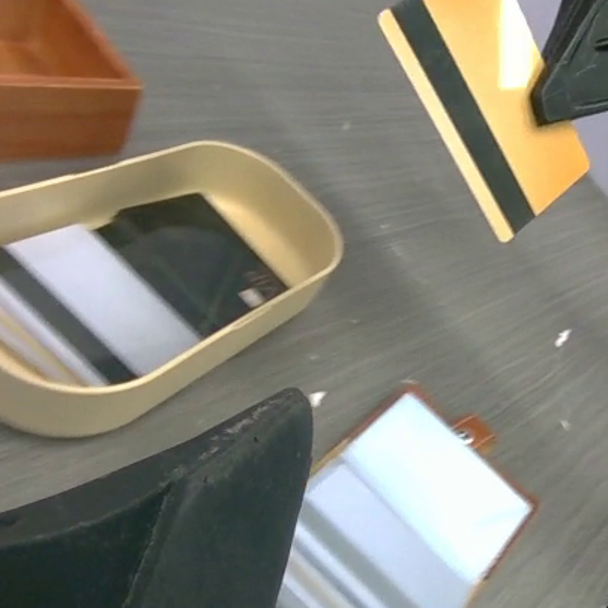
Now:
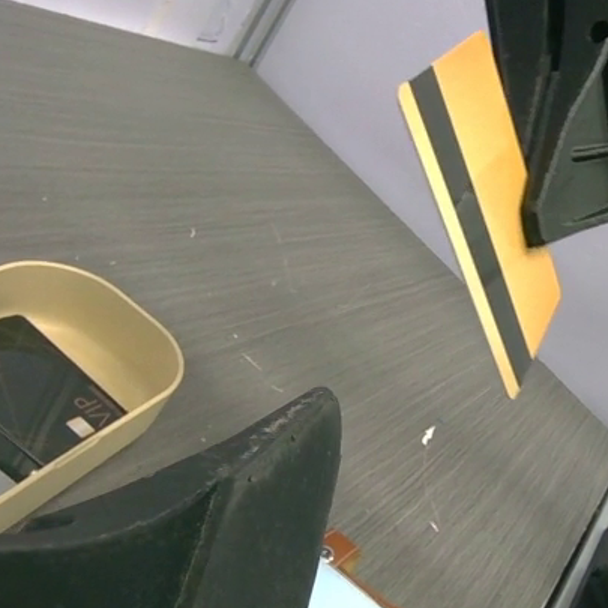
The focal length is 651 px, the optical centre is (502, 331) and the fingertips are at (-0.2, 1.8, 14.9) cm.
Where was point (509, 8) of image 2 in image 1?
out of view
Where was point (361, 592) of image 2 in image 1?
[496, 475]
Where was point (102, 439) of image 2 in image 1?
[268, 310]
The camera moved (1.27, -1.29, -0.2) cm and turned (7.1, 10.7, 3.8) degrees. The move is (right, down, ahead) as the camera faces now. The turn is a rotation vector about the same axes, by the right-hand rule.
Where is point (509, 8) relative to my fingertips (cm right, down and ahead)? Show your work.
Same point in image 1: out of view, so can't triangulate
Depth by eye ≈ 22.9 cm
Right of the camera = (x - centre x) * depth / focal length = (509 - 502) * 22.9 / 651 = 0.2 cm
Down from the camera = (y - centre y) * depth / focal length = (8 - 331) * 22.9 / 651 = -11.4 cm
From the fingertips = (right, down, depth) - fingertips = (0.2, -11.4, 22.9) - (-0.2, 1.8, 14.9) = (0.4, -13.2, 8.0) cm
Between the fingers? no
